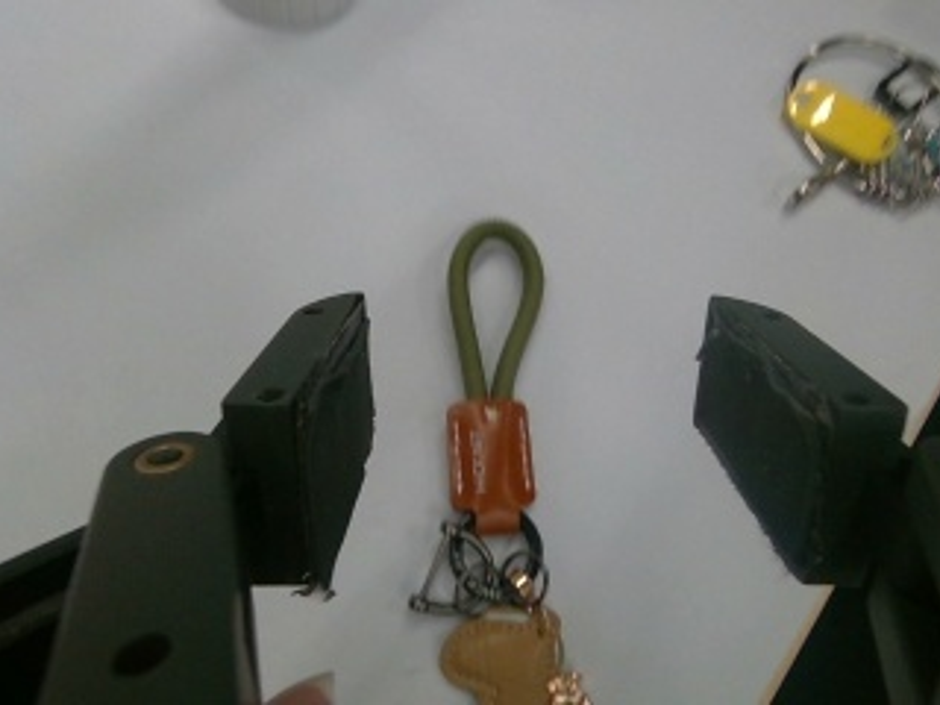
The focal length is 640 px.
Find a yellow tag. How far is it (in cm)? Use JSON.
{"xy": [847, 124], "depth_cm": 26.2}
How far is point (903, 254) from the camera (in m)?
0.262
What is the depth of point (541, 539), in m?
0.195
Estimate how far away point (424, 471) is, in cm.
19.6
